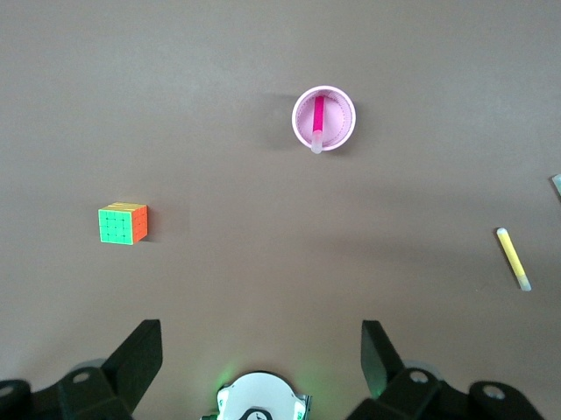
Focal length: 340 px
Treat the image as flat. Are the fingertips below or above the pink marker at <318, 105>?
below
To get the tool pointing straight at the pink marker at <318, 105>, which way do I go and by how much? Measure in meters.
0.065 m to the right / 0.199 m up
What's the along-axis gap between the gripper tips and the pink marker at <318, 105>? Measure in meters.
0.387 m
